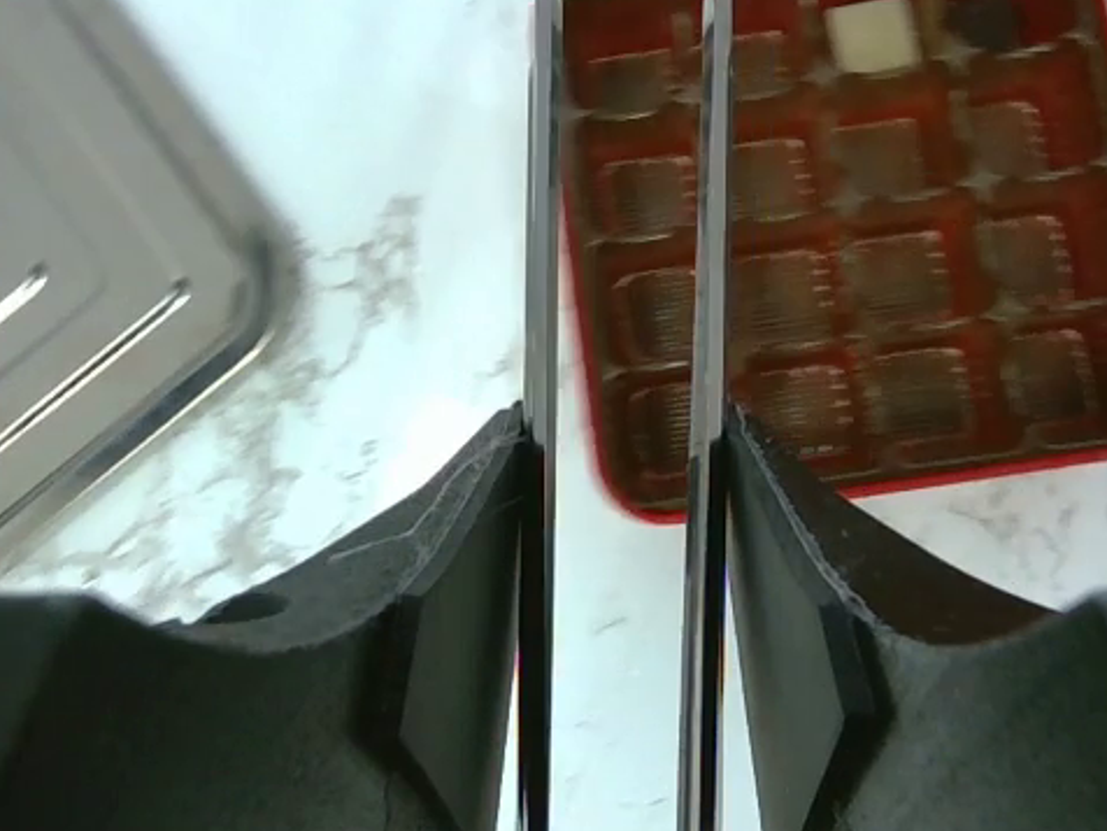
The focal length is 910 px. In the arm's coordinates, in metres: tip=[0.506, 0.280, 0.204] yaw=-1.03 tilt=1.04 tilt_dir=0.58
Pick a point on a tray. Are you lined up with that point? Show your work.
Tray: pixel (952, 306)
Where the gripper would land if it went straight down: (667, 452)
Offset right in the image ≈ 0.102 m
Offset up in the image ≈ 0.051 m
Image right, in the arm's axes = (cos(yaw), sin(yaw)) = (cos(-1.03), sin(-1.03)) = (0.515, -0.857)
Image up, in the arm's axes = (-sin(yaw), cos(yaw)) = (0.857, 0.515)
Move = offset right × image right + offset up × image up = 0.102 × (0.515, -0.857) + 0.051 × (0.857, 0.515) = (0.096, -0.061) m
Target = tip + move = (0.506, 0.280) + (0.096, -0.061) = (0.602, 0.219) m
Distance to move = √(0.096² + (-0.061)²) = 0.114 m
Lined up (within 0.02 m)? 0.114 ≥ 0.02, so no
